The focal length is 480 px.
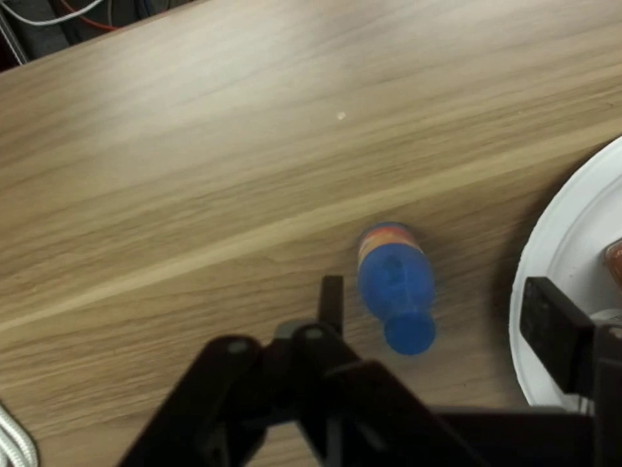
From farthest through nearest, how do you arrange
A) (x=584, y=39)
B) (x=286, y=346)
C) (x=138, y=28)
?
1. (x=138, y=28)
2. (x=584, y=39)
3. (x=286, y=346)

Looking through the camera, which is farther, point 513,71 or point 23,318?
point 23,318

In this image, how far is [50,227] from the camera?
0.910 feet

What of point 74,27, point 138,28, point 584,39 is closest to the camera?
point 584,39

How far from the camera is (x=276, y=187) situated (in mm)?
259

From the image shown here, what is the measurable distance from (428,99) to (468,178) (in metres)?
0.046

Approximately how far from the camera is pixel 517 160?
242 millimetres

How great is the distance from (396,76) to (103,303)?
0.207 m

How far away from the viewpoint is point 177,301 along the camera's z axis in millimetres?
280

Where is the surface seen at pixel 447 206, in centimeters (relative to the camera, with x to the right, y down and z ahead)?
(7.4, -1.5, 25.1)

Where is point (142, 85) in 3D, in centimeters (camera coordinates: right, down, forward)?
(-8.6, -7.7, 25.4)

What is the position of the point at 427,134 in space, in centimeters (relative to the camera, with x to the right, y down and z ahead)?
(6.1, -5.2, 24.4)

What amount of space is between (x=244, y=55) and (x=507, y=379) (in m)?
0.232

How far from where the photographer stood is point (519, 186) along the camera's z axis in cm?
24.5

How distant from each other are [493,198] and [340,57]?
109 mm

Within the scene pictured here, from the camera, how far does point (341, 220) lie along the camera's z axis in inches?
10.20

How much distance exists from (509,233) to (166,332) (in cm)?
20.3

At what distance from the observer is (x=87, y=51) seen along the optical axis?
25.3cm

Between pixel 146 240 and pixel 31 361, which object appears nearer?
pixel 146 240

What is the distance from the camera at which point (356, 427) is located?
0.088m

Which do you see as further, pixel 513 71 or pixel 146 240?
pixel 146 240

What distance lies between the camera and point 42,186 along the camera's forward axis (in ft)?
0.893

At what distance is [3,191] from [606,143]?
1.063ft
